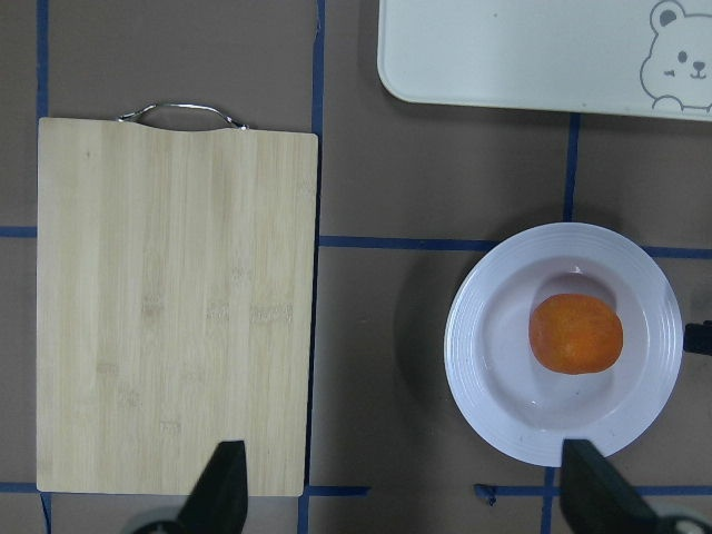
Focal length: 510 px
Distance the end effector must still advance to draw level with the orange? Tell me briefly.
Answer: 26.8 centimeters more.
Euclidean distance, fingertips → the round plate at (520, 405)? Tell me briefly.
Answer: About 36.3 centimeters straight-line.
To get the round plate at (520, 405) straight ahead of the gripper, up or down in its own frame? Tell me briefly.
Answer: It's down in the gripper's frame.
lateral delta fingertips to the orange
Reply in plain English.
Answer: 16.7 centimeters to the right to line up with the orange.
